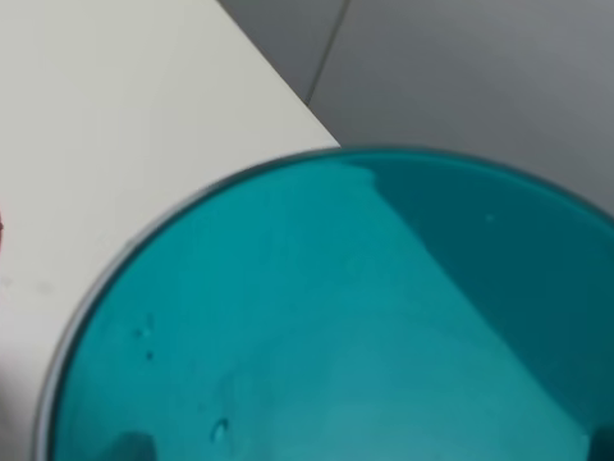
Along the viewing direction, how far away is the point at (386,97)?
~51.5 cm
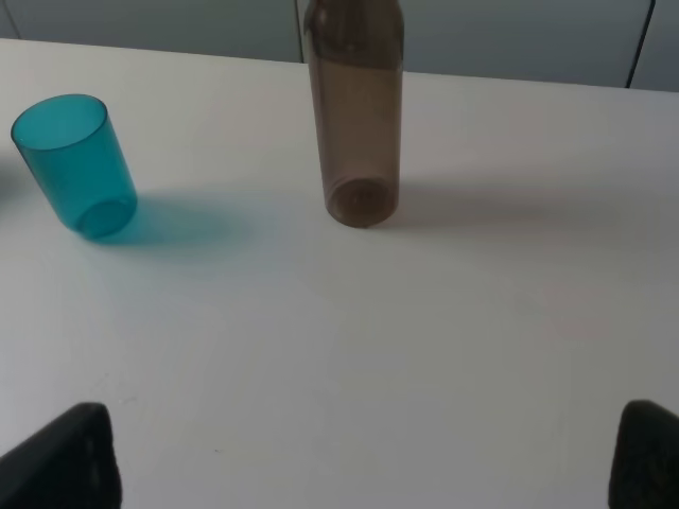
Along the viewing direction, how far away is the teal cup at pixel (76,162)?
~46.2 cm
